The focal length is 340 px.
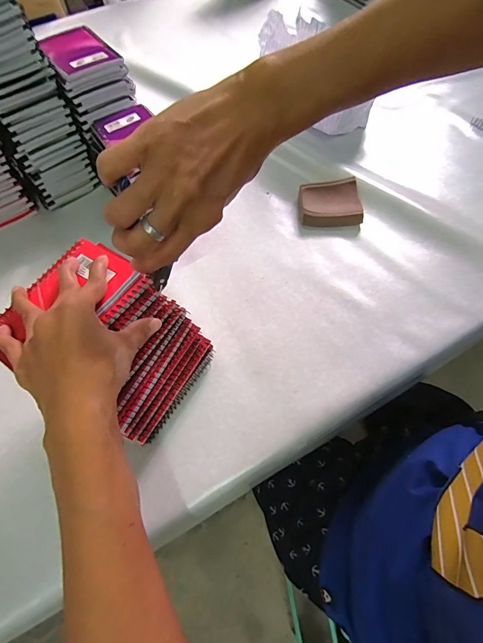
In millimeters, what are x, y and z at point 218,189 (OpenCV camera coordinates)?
(-15, -86, 222)

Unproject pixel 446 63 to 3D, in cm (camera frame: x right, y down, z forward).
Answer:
(13.3, -16.8, 22.3)

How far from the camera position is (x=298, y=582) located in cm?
45.6

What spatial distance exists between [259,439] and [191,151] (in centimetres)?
28.9

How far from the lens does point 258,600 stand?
0.987 m

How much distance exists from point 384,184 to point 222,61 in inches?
24.07

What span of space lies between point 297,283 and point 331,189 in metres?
0.177

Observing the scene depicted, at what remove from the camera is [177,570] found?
39.07 inches

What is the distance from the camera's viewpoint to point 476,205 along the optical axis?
20.66 inches

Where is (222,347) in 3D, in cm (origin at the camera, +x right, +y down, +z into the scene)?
(-2.4, 3.2, 43.3)

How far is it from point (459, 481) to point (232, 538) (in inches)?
37.17

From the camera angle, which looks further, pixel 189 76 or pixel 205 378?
pixel 189 76

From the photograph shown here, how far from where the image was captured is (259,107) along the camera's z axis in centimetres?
21.5

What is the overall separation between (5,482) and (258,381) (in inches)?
11.81

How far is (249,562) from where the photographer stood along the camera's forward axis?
102.8cm

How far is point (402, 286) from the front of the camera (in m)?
0.461

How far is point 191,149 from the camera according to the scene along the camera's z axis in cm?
21.3

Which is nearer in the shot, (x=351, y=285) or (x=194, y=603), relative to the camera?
(x=351, y=285)

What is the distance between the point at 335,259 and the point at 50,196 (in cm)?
47.8

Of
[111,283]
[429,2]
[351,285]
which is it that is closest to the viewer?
[429,2]

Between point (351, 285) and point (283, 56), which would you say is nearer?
point (283, 56)

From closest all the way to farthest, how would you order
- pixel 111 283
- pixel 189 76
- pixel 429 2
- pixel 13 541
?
pixel 429 2 < pixel 111 283 < pixel 13 541 < pixel 189 76

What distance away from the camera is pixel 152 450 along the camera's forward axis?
37.7 cm
